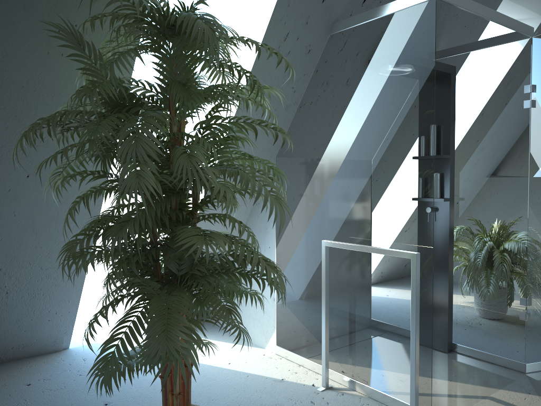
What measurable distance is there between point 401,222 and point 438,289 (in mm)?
1157

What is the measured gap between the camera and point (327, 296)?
2680 millimetres

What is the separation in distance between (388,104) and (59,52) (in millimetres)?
1591

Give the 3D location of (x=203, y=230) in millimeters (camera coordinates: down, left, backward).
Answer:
(99, 239, -1676)

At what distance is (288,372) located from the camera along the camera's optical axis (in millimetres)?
2936

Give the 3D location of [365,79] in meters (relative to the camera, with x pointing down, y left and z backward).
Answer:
(-0.67, -0.52, -2.55)

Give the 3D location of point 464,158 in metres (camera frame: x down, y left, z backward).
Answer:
(-0.30, -1.32, -3.18)

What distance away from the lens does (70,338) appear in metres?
3.32

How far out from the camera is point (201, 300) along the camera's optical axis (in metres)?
1.68

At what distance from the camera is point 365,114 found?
8.39ft

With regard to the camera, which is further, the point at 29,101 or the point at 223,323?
the point at 29,101

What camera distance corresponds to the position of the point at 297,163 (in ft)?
9.90

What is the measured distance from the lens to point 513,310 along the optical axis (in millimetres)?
2957

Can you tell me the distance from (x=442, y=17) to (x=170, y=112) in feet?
7.46

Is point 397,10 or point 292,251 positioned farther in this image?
point 292,251

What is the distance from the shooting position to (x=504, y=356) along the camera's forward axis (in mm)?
3008

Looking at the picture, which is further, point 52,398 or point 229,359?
point 229,359

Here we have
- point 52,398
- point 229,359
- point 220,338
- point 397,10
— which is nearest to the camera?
point 397,10

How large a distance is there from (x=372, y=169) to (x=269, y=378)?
141cm

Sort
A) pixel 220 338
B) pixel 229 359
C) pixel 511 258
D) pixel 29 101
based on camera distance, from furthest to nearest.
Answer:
pixel 220 338, pixel 229 359, pixel 511 258, pixel 29 101

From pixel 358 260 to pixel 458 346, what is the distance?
1226 millimetres

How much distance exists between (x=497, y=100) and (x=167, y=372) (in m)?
2.65

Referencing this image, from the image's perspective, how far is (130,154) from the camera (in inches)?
56.7
